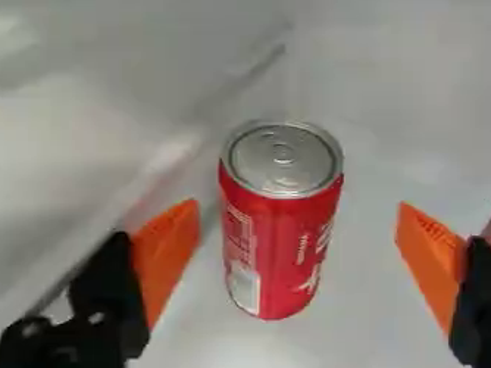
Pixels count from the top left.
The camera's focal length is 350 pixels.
Can I get the width of the red can located at 278,167 (centimeters)? Answer: 5.0cm
What is the depth value of the red can located at 278,167 (centimeters)? Answer: 14.8cm
